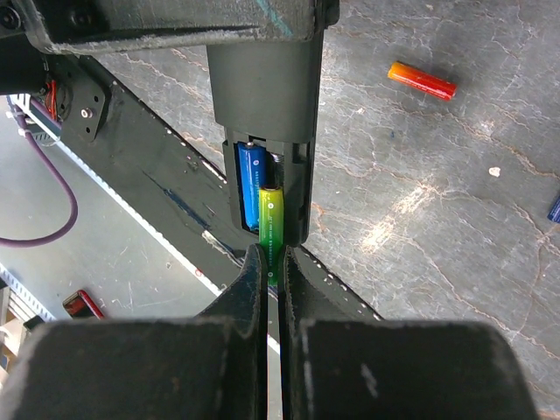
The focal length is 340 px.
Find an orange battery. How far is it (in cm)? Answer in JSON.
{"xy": [424, 82], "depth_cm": 21.4}
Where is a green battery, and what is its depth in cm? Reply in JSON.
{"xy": [271, 197], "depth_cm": 13.3}
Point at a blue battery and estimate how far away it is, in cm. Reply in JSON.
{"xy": [251, 155], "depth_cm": 12.9}
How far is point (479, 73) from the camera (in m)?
0.208
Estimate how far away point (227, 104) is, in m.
0.120
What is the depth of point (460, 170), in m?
0.233
